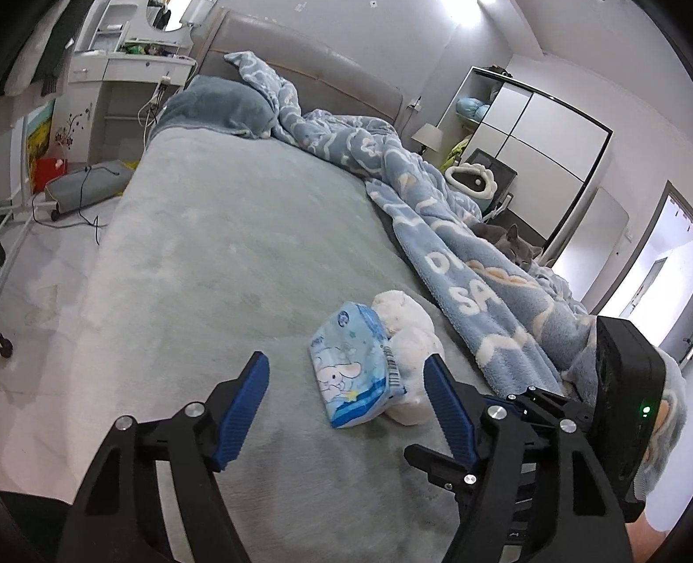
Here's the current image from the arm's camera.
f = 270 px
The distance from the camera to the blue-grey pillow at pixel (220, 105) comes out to 682 mm.
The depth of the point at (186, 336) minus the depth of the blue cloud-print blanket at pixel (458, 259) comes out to -234 mm.
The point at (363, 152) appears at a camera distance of 790 mm.
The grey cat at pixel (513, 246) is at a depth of 558 mm.
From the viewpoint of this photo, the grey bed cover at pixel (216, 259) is 240 mm away.
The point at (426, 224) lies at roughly 479 mm from the camera.
